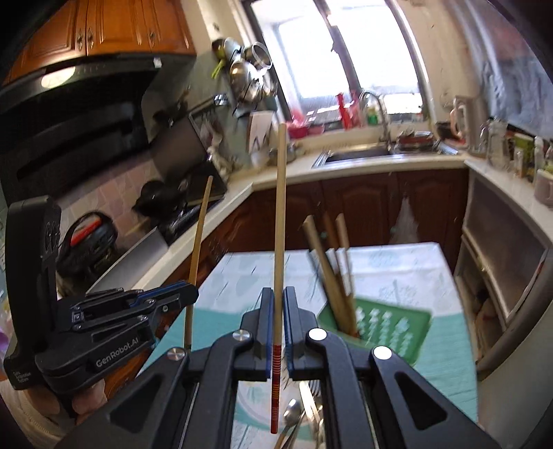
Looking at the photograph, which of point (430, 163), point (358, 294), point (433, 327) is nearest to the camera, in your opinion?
point (433, 327)

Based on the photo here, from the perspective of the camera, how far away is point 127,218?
35.56 inches

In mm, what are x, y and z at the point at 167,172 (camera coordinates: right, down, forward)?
(-637, -374, 1073)

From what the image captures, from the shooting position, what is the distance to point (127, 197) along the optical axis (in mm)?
898

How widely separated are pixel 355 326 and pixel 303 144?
4.486 feet

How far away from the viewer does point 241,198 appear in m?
0.945

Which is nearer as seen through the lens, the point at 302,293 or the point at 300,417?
the point at 300,417

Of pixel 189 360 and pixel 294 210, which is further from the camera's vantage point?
pixel 294 210

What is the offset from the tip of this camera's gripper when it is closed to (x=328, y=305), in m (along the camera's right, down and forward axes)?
(0.063, 0.050, 0.120)

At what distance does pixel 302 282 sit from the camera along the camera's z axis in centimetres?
49.2

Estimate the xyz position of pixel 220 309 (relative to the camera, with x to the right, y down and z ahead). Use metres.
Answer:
(-0.141, 0.179, 0.490)

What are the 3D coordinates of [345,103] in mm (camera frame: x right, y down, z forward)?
(488, -948, 1236)

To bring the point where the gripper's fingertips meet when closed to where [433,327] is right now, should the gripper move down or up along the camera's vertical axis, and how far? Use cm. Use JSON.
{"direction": "down", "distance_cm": 12.4}

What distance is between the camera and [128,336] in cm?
8.0

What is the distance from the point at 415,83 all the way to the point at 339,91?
63.1 cm

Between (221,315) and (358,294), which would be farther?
(221,315)

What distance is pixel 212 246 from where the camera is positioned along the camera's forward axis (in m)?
0.774

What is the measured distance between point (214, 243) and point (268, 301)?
0.715 meters

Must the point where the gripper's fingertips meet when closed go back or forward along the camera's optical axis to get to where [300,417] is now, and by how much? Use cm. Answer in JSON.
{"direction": "forward", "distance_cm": 9.9}

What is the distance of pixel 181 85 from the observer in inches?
38.87

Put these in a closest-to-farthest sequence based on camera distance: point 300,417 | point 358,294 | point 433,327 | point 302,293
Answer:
point 300,417 → point 433,327 → point 358,294 → point 302,293

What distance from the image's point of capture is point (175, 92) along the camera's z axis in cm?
101.8

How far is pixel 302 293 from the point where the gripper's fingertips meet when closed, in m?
0.350

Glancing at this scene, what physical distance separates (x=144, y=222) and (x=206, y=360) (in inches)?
46.50

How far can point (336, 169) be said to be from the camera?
0.882 m

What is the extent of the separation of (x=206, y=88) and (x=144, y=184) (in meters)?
0.668

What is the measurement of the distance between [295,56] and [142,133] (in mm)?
1266
